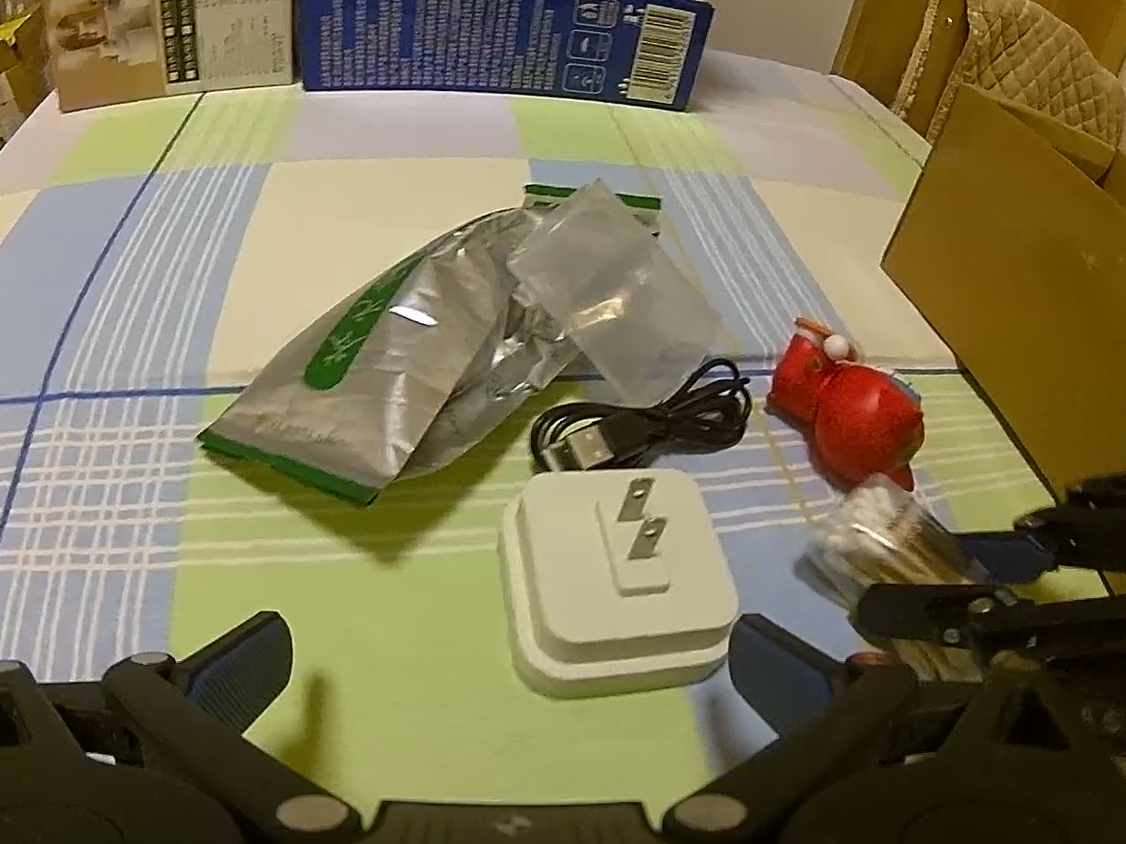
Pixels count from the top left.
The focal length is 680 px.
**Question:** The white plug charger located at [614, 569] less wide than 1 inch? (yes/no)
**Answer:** no

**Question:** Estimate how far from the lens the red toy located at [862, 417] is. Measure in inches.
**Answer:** It's roughly 9 inches from the lens.

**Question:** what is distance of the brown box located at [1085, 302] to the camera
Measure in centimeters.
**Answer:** 22 centimeters.

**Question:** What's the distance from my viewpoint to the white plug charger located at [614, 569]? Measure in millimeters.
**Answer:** That's 176 millimeters.

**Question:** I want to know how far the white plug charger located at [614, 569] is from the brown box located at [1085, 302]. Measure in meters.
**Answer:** roughly 0.25 meters

